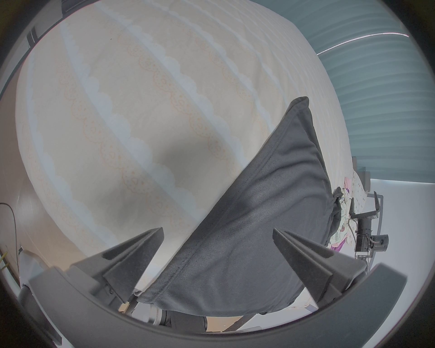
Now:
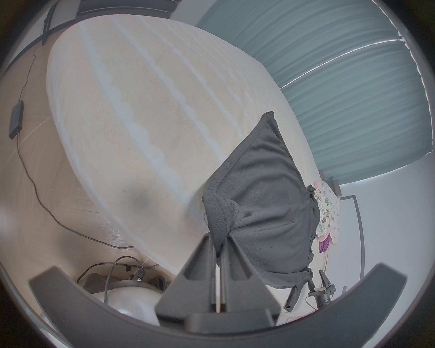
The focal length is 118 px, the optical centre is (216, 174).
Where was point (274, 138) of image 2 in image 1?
[303, 143]
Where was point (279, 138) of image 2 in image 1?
[311, 139]
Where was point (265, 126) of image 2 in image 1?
[293, 124]
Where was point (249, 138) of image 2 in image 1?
[258, 158]
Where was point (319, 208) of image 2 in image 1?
[341, 215]
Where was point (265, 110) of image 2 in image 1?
[296, 92]
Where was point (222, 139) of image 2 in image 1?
[201, 180]
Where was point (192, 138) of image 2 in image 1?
[144, 200]
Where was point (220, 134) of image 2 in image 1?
[197, 173]
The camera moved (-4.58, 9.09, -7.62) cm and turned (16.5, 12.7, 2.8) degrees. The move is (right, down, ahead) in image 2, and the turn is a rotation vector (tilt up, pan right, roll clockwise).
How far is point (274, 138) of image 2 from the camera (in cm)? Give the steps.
Match in image 1: (303, 143)
Lens distortion: too large to triangulate
Estimated depth: about 29.5 cm
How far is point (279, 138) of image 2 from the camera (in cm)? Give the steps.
Match in image 1: (311, 139)
Lens distortion: too large to triangulate
Estimated depth: about 32.9 cm
